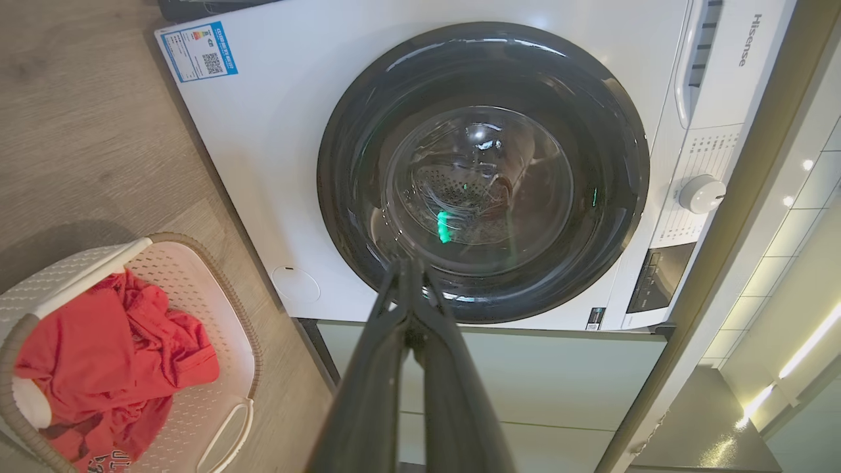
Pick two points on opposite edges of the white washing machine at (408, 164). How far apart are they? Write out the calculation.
Physical size ≈ 78.2 cm
Endpoints: (215, 164), (733, 164)
Size in the image = 733 − 215 = 518 px
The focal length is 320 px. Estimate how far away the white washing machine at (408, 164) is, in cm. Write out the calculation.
Depth = focal length × physical size / size in the image = 320 × 78.2 / 518 = 48.3 cm
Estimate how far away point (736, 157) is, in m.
0.40
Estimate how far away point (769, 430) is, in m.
1.01
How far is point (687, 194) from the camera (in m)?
0.43
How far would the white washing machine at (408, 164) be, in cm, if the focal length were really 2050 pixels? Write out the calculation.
Depth = focal length × physical size / size in the image = 2050 × 78.2 / 518 = 309.5 cm
